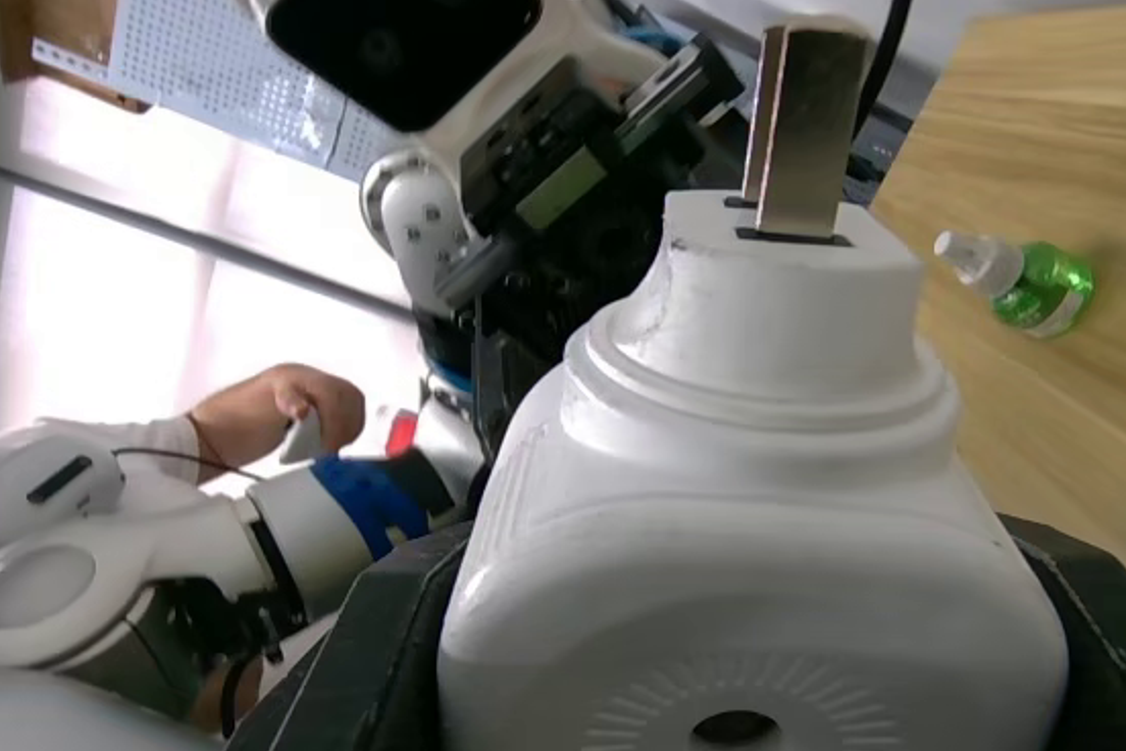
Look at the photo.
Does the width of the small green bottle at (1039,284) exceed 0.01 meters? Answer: yes
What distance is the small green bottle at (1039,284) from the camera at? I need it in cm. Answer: I'd say 40.1 centimeters.
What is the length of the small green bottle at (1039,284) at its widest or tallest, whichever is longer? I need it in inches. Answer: It's 3.2 inches long.
